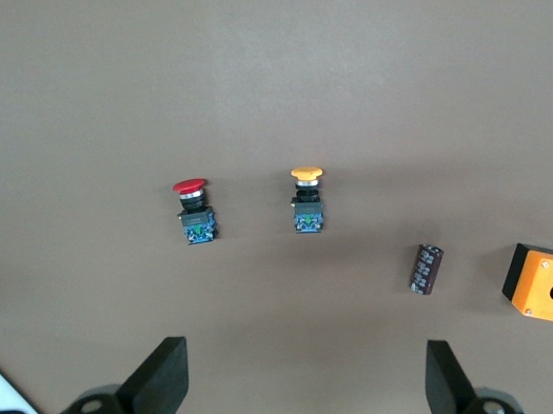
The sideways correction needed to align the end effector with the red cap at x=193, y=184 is 16cm left.
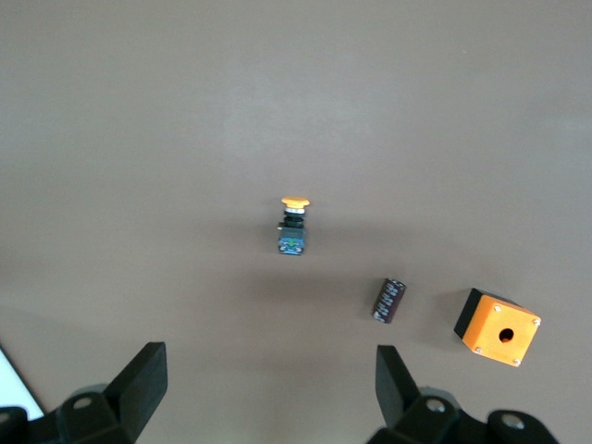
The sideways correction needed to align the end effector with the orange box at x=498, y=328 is 29cm right.
